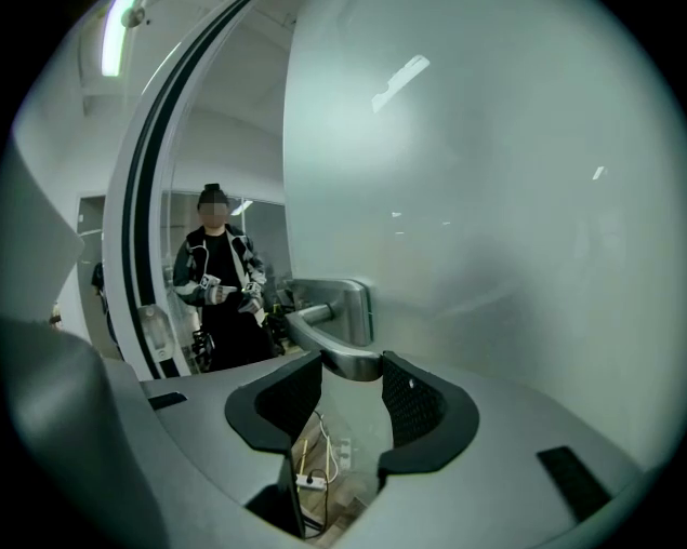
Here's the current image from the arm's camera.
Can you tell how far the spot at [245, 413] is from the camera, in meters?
0.042 meters.
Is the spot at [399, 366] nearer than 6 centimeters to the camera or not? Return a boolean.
False
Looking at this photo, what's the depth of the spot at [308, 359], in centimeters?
9.2 centimeters.
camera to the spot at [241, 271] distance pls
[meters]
0.961 meters.
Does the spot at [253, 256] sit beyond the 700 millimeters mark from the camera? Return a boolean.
True
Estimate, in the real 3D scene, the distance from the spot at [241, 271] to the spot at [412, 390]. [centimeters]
113.4 centimeters.
